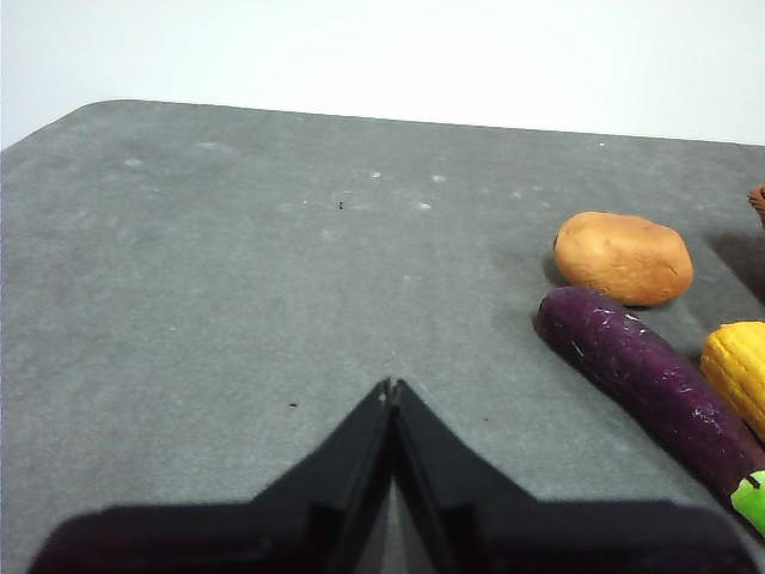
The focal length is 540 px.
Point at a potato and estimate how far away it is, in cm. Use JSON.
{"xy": [624, 256], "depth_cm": 35.4}
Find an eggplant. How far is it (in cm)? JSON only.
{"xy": [652, 377], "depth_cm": 27.5}
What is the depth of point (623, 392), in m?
0.29
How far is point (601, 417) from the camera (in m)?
0.29
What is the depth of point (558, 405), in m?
0.30
